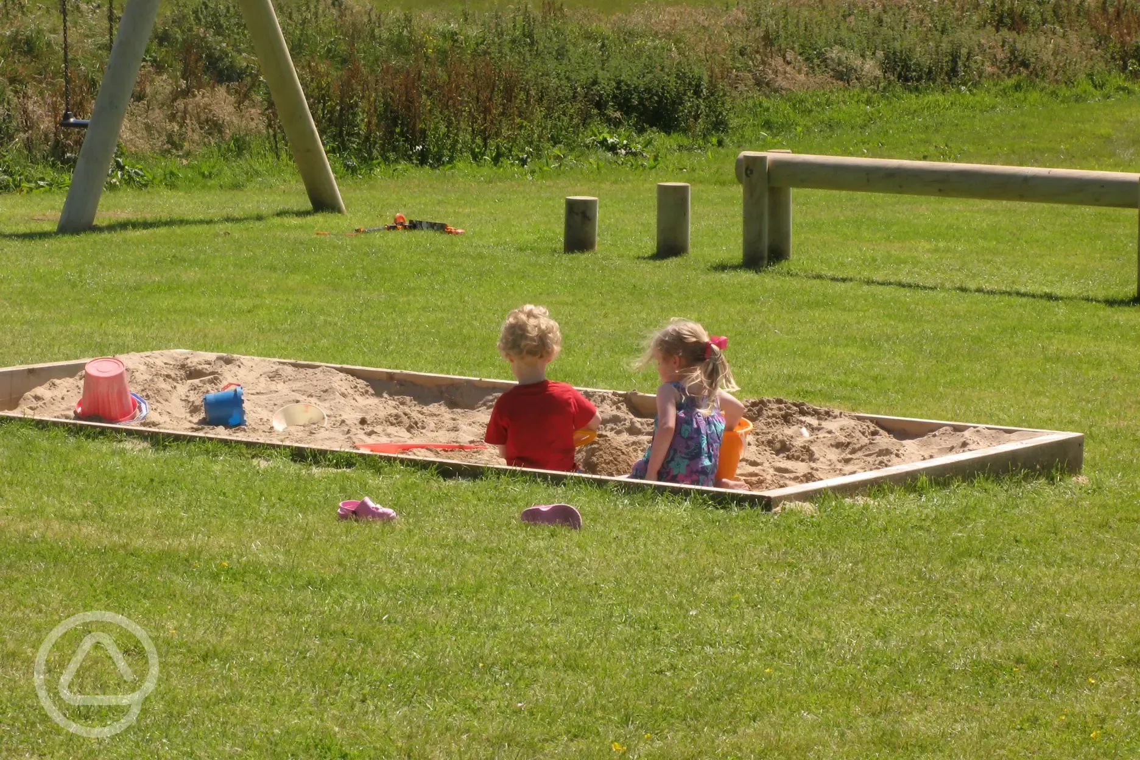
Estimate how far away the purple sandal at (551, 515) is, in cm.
1161.7
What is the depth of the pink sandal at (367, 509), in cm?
1175.0
